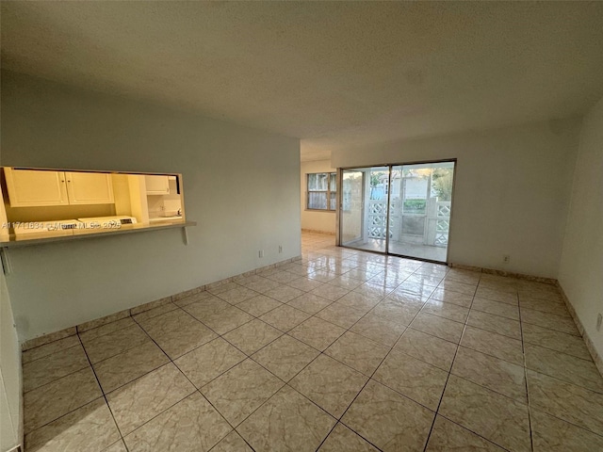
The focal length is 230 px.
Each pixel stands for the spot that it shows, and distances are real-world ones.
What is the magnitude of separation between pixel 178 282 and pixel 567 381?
3803 mm

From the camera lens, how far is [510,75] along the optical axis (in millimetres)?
2035

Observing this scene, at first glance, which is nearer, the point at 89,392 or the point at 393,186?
the point at 89,392

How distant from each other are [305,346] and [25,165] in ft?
9.38

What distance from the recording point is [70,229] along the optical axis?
7.75ft

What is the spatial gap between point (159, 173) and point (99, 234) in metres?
0.90

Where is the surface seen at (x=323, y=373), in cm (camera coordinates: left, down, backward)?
(-17, 113, -179)

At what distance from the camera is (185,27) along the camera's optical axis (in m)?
1.46

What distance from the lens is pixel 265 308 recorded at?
281 centimetres

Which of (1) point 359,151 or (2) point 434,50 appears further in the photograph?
(1) point 359,151

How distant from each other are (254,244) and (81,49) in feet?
9.52

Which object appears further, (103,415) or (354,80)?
(354,80)

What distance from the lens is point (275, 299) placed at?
9.93ft

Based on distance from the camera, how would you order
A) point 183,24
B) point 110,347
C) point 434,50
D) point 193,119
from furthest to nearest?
1. point 193,119
2. point 110,347
3. point 434,50
4. point 183,24

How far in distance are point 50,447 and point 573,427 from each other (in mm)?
2956

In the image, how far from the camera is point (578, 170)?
3018 millimetres

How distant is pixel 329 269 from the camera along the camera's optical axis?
4211mm

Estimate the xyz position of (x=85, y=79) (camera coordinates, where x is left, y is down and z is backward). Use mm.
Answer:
(1917, -1299, -2070)

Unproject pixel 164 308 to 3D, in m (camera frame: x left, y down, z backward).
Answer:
(1.66, 1.00, -2.82)

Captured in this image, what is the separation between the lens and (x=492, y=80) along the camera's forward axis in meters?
2.12

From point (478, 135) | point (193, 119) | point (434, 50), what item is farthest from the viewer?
point (478, 135)

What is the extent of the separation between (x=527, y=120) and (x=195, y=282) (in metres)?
5.15

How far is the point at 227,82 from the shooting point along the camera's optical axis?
2.16 meters
